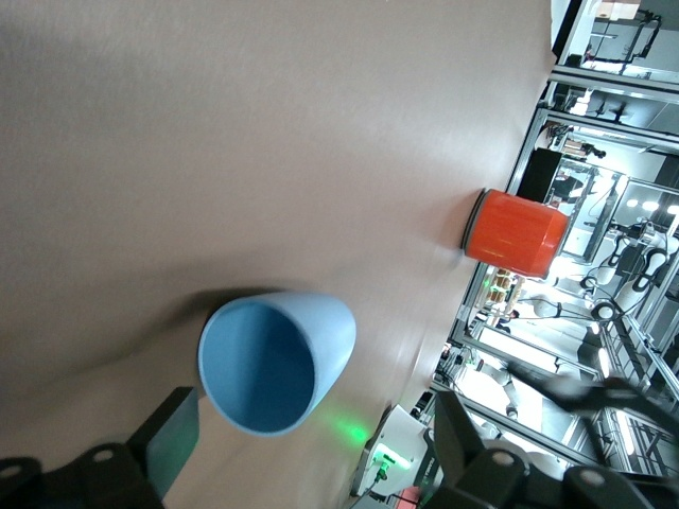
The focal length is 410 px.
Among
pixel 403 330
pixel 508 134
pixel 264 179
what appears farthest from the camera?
pixel 508 134

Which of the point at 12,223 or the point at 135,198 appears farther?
the point at 135,198

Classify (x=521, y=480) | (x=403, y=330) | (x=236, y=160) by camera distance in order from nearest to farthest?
(x=521, y=480) < (x=236, y=160) < (x=403, y=330)

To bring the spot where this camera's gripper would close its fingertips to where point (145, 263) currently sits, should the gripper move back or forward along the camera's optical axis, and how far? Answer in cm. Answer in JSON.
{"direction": "forward", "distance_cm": 2.3}

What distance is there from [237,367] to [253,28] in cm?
20.1

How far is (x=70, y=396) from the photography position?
177 mm

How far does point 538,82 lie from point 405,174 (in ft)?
3.469

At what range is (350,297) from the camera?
17.74 inches

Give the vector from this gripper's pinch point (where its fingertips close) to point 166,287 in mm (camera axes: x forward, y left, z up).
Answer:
(40, 78, 48)

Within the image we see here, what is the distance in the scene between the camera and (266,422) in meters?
0.250

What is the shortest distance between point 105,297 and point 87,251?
2.4 centimetres

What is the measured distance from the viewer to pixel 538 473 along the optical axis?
107 mm

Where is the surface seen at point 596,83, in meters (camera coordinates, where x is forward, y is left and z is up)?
(1.268, -0.791, 0.548)

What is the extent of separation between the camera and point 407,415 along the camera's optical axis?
3.143ft

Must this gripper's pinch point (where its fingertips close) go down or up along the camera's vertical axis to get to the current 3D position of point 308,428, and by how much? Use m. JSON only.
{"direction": "down", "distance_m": 0.137}

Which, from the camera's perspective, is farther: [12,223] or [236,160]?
[236,160]

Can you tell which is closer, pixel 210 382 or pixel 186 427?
pixel 186 427

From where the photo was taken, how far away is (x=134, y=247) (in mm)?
179

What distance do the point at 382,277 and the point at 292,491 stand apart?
292mm

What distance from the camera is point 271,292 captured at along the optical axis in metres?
0.295

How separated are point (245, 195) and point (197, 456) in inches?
7.41

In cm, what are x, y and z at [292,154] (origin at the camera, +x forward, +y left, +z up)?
(25.9, 3.2, 6.6)

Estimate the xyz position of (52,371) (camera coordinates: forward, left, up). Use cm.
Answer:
(16.5, 11.8, -4.6)

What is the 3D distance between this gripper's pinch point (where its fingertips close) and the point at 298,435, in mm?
328

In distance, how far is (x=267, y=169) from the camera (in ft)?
0.796

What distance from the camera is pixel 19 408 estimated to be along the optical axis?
0.158 m

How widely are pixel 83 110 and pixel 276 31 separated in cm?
10.9
